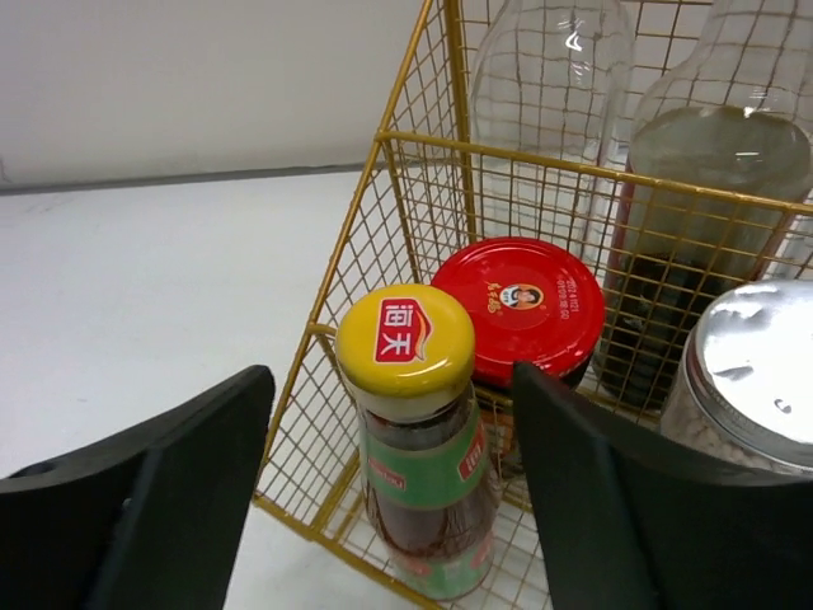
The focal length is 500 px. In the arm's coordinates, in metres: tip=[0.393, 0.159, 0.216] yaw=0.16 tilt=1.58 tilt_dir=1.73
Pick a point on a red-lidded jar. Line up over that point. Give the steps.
Red-lidded jar: at (531, 299)
Spot straight below the gripper: (391, 373)
Gap right in the picture ≈ 0.048 m
Gap up in the picture ≈ 0.043 m
Picture right, in the arm's axes = (cos(yaw), sin(yaw)) = (cos(0.16), sin(0.16)) = (0.987, 0.159)
Picture up, in the arm's axes = (-sin(yaw), cos(yaw)) = (-0.159, 0.987)
Move = gap right × picture right + gap up × picture up = 0.048 × (0.987, 0.159) + 0.043 × (-0.159, 0.987) = (0.041, 0.050) m
New position = tip + move = (0.393, 0.159) + (0.041, 0.050) = (0.434, 0.209) m
Length of the move = √(0.041² + 0.050²) = 0.065 m
Lined up before the move (within 0.02 m)? 0.065 ≥ 0.02, so no
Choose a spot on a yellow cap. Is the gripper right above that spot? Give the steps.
Yellow cap: at (404, 339)
Spot straight below the gripper: (391, 373)
Gap right in the picture ≈ 0.011 m
Gap up in the picture ≈ -0.010 m, ignoring height (the point only appears above the landing spot because of the viewpoint)
Picture right, in the arm's axes = (cos(yaw), sin(yaw)) = (cos(0.16), sin(0.16)) = (0.987, 0.159)
Picture up, in the arm's axes = (-sin(yaw), cos(yaw)) = (-0.159, 0.987)
Move = gap right × picture right + gap up × picture up = 0.011 × (0.987, 0.159) + (-0.010) × (-0.159, 0.987) = (0.012, -0.008) m
New position = tip + move = (0.393, 0.159) + (0.012, -0.008) = (0.405, 0.151) m
Length of the move = √(0.012² + (-0.008)²) = 0.014 m
Lined up (within 0.02 m)? 0.014 < 0.02, so yes
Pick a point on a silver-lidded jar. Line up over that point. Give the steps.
Silver-lidded jar: at (741, 397)
Spot straight below the gripper: (391, 373)
Gap right in the picture ≈ 0.097 m
Gap up in the picture ≈ -0.012 m
Picture right, in the arm's axes = (cos(yaw), sin(yaw)) = (cos(0.16), sin(0.16)) = (0.987, 0.159)
Picture up, in the arm's axes = (-sin(yaw), cos(yaw)) = (-0.159, 0.987)
Move = gap right × picture right + gap up × picture up = 0.097 × (0.987, 0.159) + (-0.012) × (-0.159, 0.987) = (0.098, 0.004) m
New position = tip + move = (0.393, 0.159) + (0.098, 0.004) = (0.491, 0.163) m
Length of the move = √(0.098² + 0.004²) = 0.098 m
Lined up before the move (within 0.02 m)? 0.098 ≥ 0.02, so no
